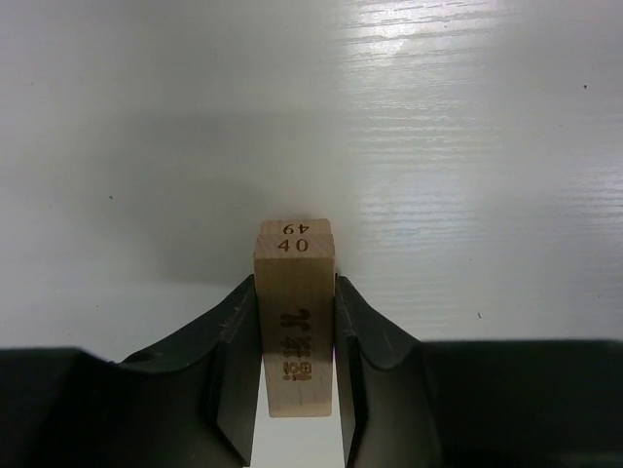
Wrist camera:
Quick one: fingertip distance to the block at (x=295, y=263)?
Answer: about 3.3 centimeters
